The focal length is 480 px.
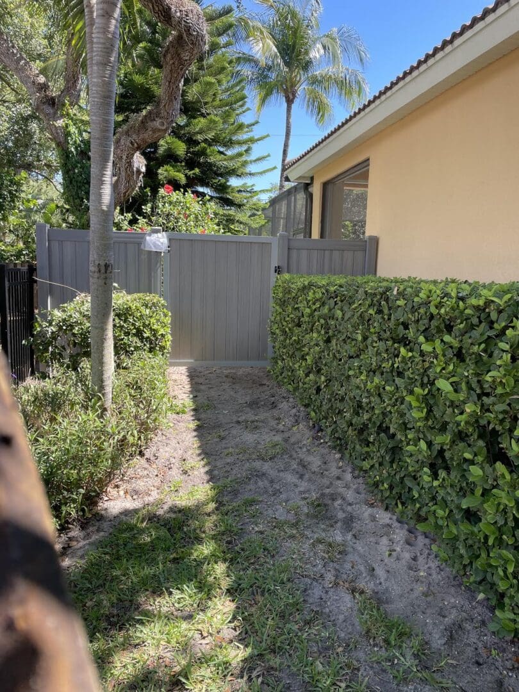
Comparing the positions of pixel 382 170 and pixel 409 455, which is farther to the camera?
pixel 382 170

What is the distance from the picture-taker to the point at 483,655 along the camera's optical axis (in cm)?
207

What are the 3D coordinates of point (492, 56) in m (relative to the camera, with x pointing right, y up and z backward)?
(2.16, 2.69, -4.44)

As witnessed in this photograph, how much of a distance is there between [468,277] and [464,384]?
3327 mm

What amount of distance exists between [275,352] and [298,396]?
1.41 metres

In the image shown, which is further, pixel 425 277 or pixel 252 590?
pixel 425 277

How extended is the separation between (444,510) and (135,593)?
5.28 ft

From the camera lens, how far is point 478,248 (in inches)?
193

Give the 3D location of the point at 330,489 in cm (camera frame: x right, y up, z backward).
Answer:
(52, -105, -350)

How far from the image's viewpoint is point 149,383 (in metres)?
4.35

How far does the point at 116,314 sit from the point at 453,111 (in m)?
4.28

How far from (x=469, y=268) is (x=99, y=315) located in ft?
12.4

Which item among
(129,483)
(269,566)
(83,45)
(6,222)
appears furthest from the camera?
(6,222)

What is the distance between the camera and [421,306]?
2650mm

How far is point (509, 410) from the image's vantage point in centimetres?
197

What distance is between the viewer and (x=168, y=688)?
190cm

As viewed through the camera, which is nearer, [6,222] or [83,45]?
[83,45]

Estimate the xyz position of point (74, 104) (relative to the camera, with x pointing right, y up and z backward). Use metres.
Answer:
(-4.24, 5.51, -10.91)

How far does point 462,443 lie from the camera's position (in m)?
2.21

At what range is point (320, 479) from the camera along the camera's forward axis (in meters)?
3.65

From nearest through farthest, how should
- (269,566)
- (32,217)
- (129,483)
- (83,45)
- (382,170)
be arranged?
(269,566) → (129,483) → (83,45) → (382,170) → (32,217)

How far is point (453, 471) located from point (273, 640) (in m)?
1.14

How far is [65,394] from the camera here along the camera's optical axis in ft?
12.5
